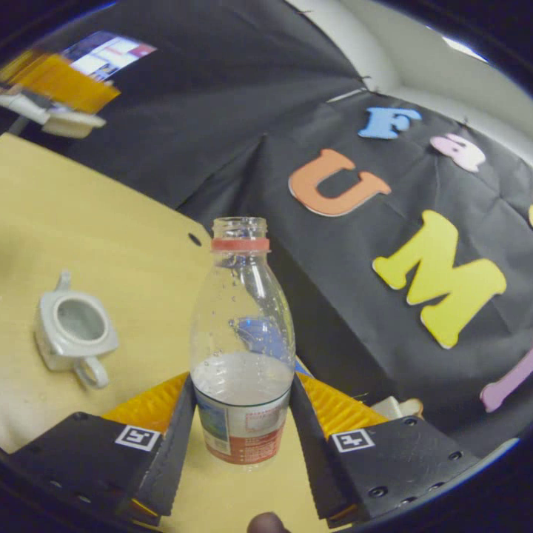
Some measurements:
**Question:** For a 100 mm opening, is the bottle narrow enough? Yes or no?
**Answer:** Yes

